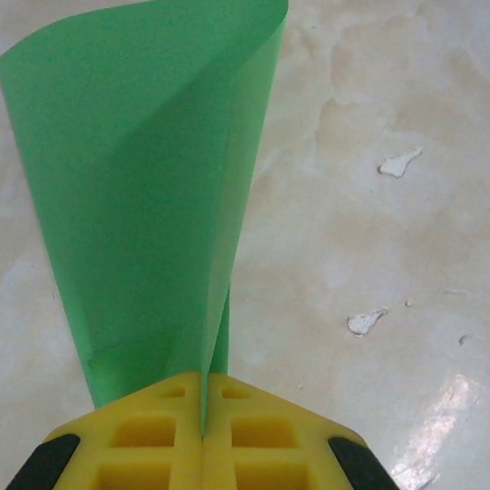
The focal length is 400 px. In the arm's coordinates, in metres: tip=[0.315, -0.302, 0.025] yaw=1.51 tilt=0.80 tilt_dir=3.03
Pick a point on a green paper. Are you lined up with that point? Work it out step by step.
Green paper: pixel (147, 204)
Spot straight below the gripper: (201, 394)
Gap right in the picture ≈ -0.017 m
Gap up in the picture ≈ 0.053 m
Picture right, in the arm's axes = (cos(yaw), sin(yaw)) = (cos(1.51), sin(1.51)) = (0.061, 0.998)
Picture up, in the arm's axes = (-sin(yaw), cos(yaw)) = (-0.998, 0.061)
Move = gap right × picture right + gap up × picture up = -0.017 × (0.061, 0.998) + 0.053 × (-0.998, 0.061) = (-0.054, -0.014) m
New position = tip + move = (0.315, -0.302) + (-0.054, -0.014) = (0.261, -0.316) m
Distance to move = √((-0.054)² + (-0.014)²) = 0.056 m
Lined up (within 0.02 m)? 0.056 ≥ 0.02, so no
